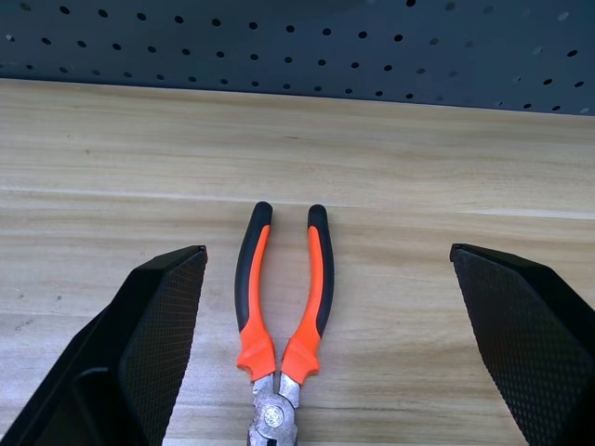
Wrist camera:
the surface at (x=88, y=14) compared to the surface at (x=327, y=417), nearer:
surface at (x=327, y=417)
direct distance the surface at (x=53, y=69)–the surface at (x=278, y=88) (millimetres):
175
estimated depth of the surface at (x=64, y=295) (millimetres):
207
the surface at (x=53, y=69) distance from viewpoint (millimetres):
282
which farther the surface at (x=278, y=88) vs the surface at (x=115, y=203):
surface at (x=278, y=88)
distance between the surface at (x=115, y=203) and the surface at (x=327, y=417) (millimetres):
182
distance camera to the surface at (x=35, y=20) (millimetres):
253
